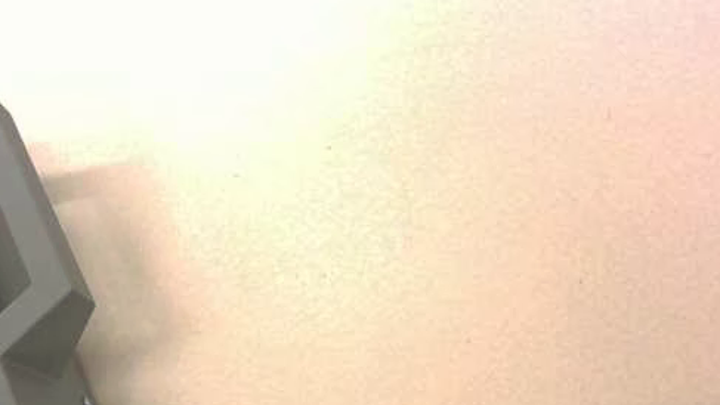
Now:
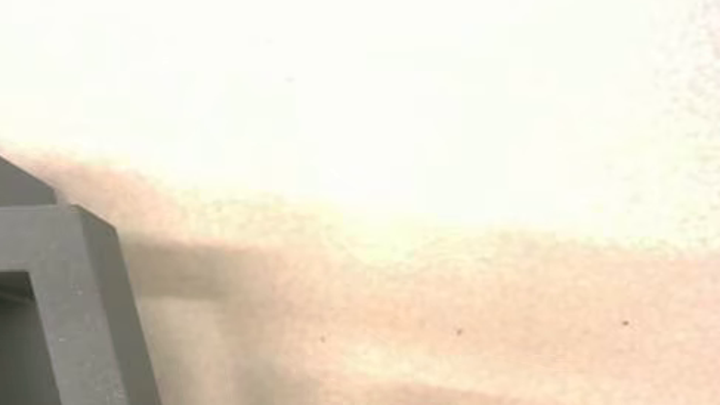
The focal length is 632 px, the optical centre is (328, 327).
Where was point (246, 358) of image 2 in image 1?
[117, 221]
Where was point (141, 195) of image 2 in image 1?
[43, 152]
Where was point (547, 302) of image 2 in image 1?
[288, 146]
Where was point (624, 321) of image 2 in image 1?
[334, 145]
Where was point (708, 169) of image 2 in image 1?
[365, 58]
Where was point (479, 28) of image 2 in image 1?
[225, 23]
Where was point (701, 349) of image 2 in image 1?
[381, 148]
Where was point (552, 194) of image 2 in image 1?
[280, 92]
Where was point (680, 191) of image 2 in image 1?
[352, 73]
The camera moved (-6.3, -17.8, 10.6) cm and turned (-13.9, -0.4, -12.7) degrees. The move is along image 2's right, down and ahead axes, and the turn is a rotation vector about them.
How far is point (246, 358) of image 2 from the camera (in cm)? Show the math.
Same point in image 1: (117, 221)
Lens distortion: small
Without the rotation = (117, 221) rotated by (13.9, 0.4, 12.7) degrees = (153, 6)
Shift in y = 6 - 358 = -352 px
Pixels from centre = 6 - 327 = -321 px
Depth = (focal length * move down - pixels from centre * move ahead) / shift = (632 * (-17.8) - (-321) * 10.6) / (-352) = (-11249.6 - (-3402.6)) / (-352) = -7847 / (-352) = 22.3 cm
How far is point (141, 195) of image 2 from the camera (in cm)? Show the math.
Same point in image 1: (43, 152)
Lens distortion: small
Without the rotation = (43, 152) rotated by (13.9, 0.4, 12.7) degrees = (84, -95)
Shift in y = -95 - 195 = -290 px
Pixels from centre = -95 - 327 = -422 px
Depth = (focal length * move down - pixels from centre * move ahead) / shift = (632 * (-17.8) - (-422) * 10.6) / (-290) = (-11249.6 - (-4473.2)) / (-290) = -6776.4 / (-290) = 23.4 cm
